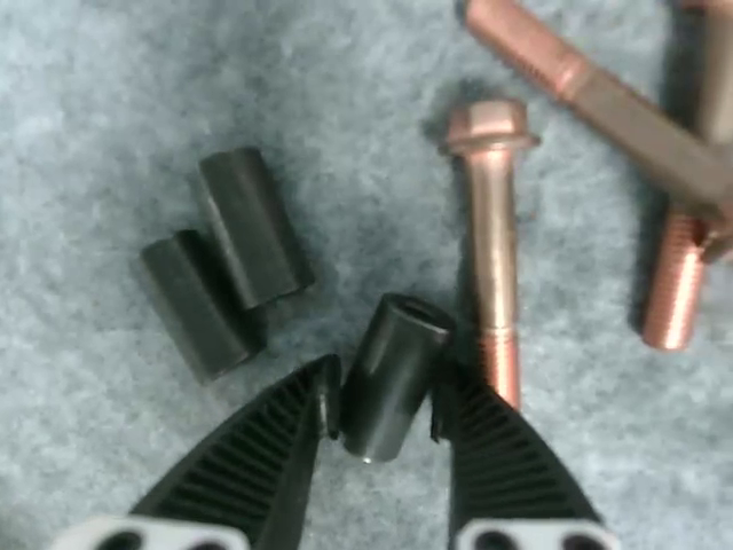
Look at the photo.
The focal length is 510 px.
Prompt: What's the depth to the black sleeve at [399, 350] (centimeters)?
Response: Roughly 10.7 cm

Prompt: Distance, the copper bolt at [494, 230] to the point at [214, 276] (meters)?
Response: Roughly 0.064 m

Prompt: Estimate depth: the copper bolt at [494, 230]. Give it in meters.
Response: Roughly 0.105 m

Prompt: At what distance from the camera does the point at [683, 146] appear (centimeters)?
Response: Roughly 9.0 cm

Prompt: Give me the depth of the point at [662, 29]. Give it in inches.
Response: Roughly 3.9 in

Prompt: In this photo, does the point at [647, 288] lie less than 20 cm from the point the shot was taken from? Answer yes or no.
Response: Yes

